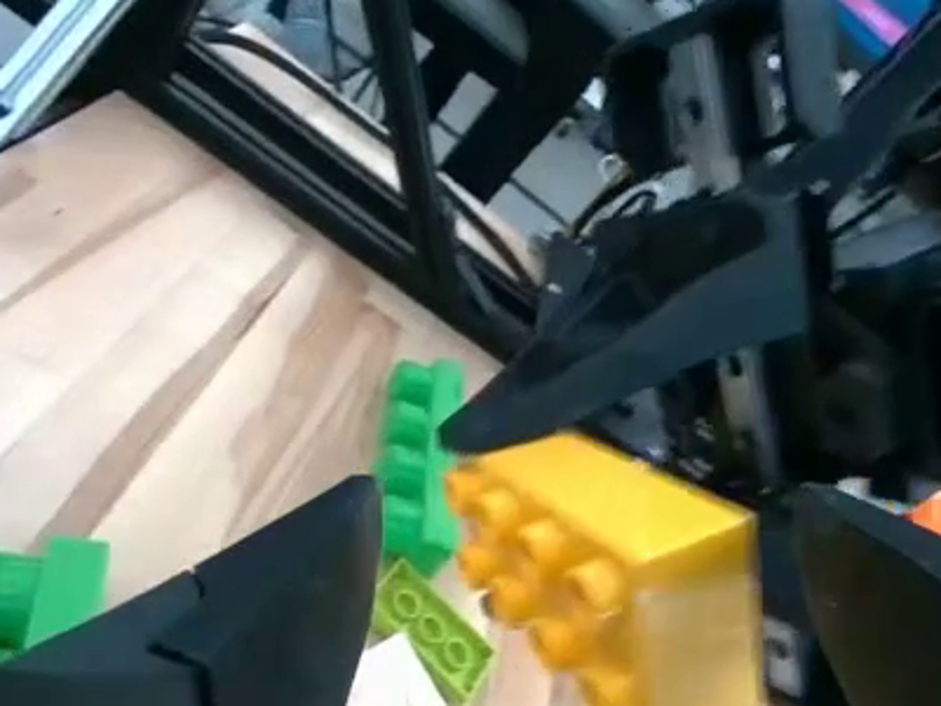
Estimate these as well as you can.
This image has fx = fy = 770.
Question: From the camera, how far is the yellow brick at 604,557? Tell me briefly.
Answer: Roughly 10.5 cm.

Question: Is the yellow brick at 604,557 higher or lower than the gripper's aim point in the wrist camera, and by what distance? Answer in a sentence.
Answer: Move 0.4 cm down.

